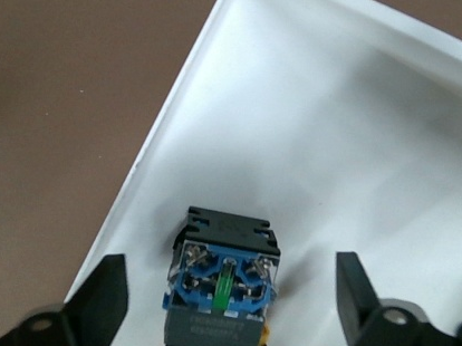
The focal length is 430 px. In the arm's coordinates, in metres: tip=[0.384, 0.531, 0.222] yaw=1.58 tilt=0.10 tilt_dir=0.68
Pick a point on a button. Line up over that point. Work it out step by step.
Button: pixel (221, 280)
Going straight down, the gripper lands at: (231, 266)
Offset right in the picture: about -0.004 m
Offset up in the picture: about 0.000 m
Picture right, in the arm's axes = (cos(yaw), sin(yaw)) = (cos(1.58), sin(1.58)) = (-0.009, 1.000)
Picture up, in the arm's axes = (-sin(yaw), cos(yaw)) = (-1.000, -0.009)
Move = offset right * picture right + offset up * picture up = -0.004 * (-0.009, 1.000) + 0.000 * (-1.000, -0.009) = (0.000, -0.004) m
New position = tip + move = (0.384, 0.531) + (0.000, -0.004) = (0.384, 0.527) m
Length of the move = sqrt(0.000^2 + (-0.004)^2) = 0.004 m
Already lined up (within 0.02 m)? 0.004 < 0.02, so yes
